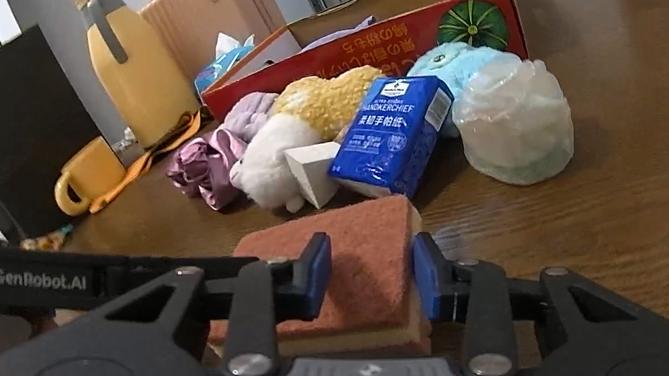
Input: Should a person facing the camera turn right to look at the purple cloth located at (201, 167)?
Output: yes
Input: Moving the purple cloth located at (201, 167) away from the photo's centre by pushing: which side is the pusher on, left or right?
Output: right
